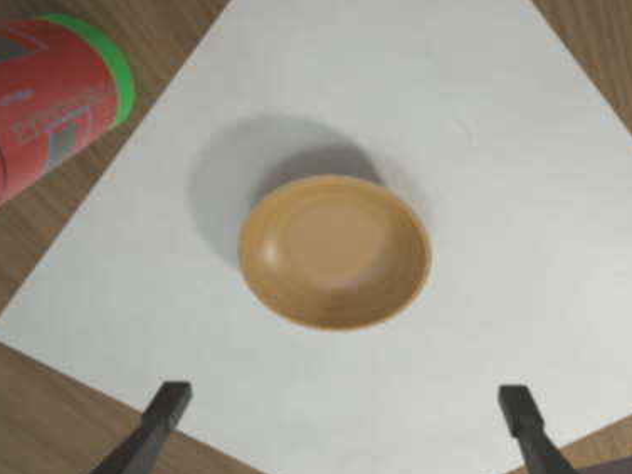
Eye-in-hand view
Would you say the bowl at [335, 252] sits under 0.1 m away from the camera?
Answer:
no
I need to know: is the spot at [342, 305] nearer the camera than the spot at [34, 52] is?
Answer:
no
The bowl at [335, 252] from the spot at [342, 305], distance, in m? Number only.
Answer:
0.034
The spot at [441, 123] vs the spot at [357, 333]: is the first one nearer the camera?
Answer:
yes
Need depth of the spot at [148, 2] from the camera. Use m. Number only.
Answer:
0.187
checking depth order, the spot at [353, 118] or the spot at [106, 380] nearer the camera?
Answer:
spot at [353, 118]
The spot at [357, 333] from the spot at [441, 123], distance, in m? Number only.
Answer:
0.149
